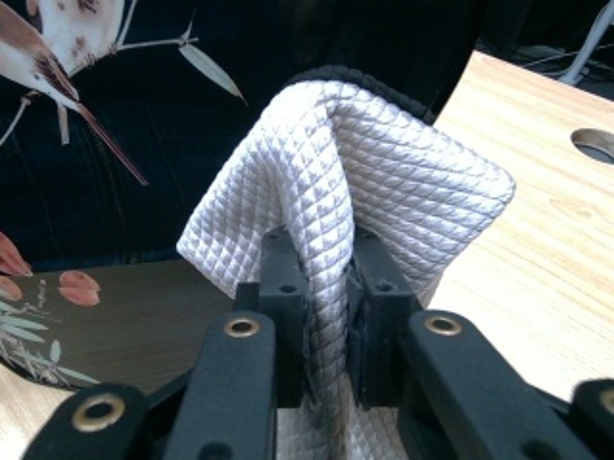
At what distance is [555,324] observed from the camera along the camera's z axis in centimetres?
24.1

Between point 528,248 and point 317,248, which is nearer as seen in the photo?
point 317,248

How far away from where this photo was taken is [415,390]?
0.225 ft

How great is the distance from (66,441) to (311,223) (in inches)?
2.18

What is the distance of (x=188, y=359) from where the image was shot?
0.557 ft

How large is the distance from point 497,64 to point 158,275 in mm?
443

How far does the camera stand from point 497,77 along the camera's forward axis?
1.411 feet

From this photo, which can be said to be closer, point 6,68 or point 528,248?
point 6,68

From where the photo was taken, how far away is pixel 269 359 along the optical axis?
0.060m

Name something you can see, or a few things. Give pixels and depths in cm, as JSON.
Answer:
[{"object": "cloth", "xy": [357, 181], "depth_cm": 9.1}]

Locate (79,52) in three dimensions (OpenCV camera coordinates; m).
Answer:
(-0.052, -0.041, 0.092)

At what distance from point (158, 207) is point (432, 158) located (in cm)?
6.8

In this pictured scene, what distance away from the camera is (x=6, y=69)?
0.095m

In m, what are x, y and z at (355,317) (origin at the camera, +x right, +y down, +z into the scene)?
(0.009, 0.017, 0.083)

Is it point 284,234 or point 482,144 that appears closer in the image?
point 284,234

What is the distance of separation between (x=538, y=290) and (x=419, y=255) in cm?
19.9

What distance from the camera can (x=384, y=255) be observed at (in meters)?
0.087

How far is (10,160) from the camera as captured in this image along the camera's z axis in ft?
0.372
